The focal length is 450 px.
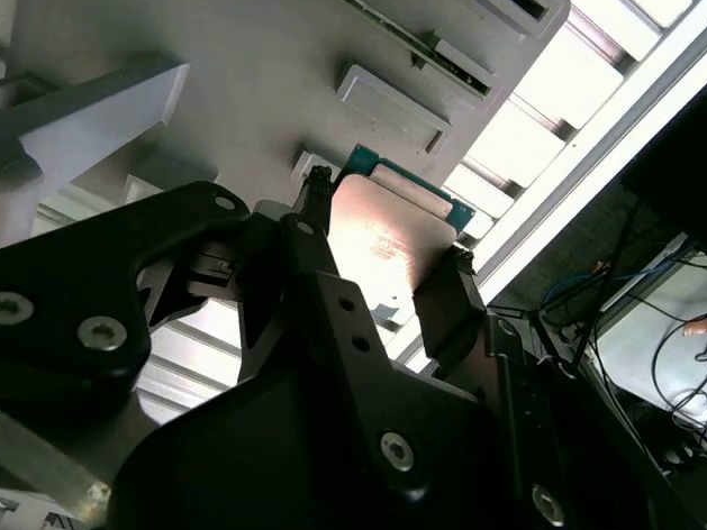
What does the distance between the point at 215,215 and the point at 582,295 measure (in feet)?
4.33

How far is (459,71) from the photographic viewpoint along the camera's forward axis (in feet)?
0.65

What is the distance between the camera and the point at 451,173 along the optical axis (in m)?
0.24

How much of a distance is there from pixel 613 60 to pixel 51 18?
0.27 m

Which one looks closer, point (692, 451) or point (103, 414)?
point (103, 414)

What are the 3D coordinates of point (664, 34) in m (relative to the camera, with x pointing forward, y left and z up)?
(0.211, -0.148, 0.110)

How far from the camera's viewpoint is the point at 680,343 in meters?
1.25

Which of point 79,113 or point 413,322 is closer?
point 79,113

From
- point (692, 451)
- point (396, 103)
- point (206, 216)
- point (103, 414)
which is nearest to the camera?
point (103, 414)

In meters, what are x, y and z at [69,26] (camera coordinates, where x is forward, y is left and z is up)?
(0.204, 0.132, 0.111)

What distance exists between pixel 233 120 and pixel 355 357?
187 mm

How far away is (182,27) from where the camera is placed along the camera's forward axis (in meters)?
0.20

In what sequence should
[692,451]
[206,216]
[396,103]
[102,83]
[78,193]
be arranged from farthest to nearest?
[692,451]
[78,193]
[396,103]
[102,83]
[206,216]

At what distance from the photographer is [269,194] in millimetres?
248

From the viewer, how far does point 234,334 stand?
313 millimetres

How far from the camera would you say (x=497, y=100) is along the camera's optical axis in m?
0.22

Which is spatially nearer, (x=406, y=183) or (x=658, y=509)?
(x=658, y=509)

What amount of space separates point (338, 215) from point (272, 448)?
86 mm

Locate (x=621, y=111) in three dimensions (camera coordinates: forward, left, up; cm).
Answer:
(23.0, -13.9, 8.0)

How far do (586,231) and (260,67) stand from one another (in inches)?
48.04

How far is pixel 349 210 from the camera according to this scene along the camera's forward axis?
0.14 metres

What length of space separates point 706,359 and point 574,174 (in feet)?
4.61

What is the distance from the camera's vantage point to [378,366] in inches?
2.98
